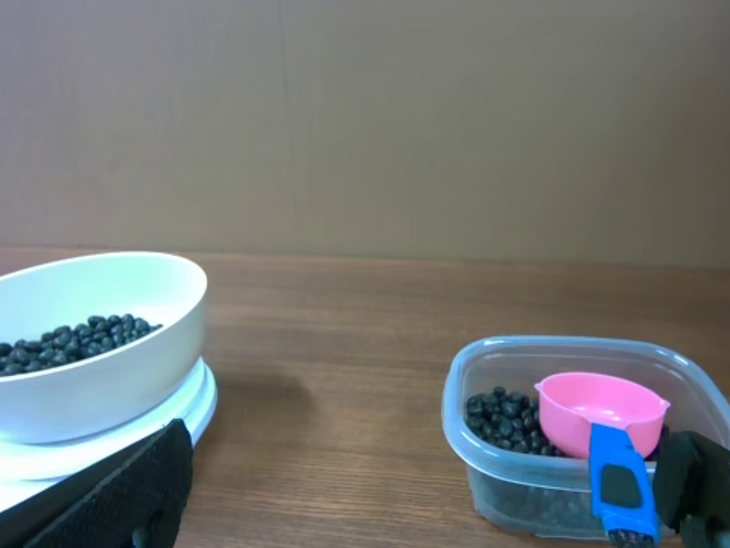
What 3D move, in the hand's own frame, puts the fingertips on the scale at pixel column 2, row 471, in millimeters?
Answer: left: 248, down: 149, forward: 135
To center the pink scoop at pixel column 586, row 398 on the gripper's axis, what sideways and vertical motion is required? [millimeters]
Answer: right: 98, down: 134
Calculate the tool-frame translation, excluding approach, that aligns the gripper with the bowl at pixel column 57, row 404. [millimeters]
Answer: left: 203, down: 103
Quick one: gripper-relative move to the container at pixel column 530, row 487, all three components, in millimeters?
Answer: right: 50, down: 134, forward: 112
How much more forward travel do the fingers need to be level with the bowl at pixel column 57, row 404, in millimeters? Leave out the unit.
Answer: 138
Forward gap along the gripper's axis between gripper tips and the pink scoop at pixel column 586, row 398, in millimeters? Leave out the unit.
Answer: 184
